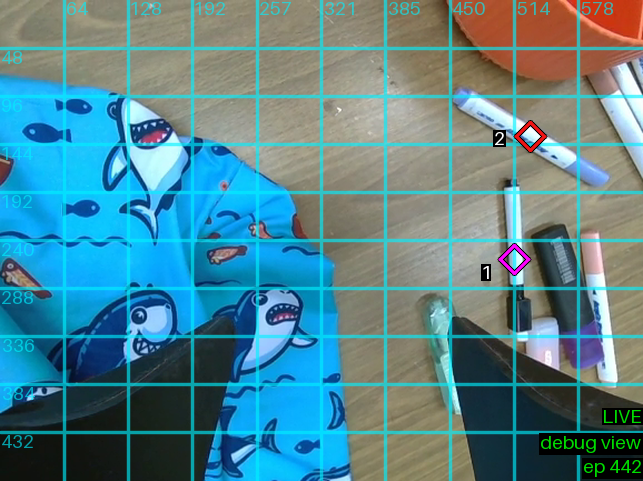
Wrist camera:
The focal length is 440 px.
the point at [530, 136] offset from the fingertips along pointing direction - 16.4 centimetres
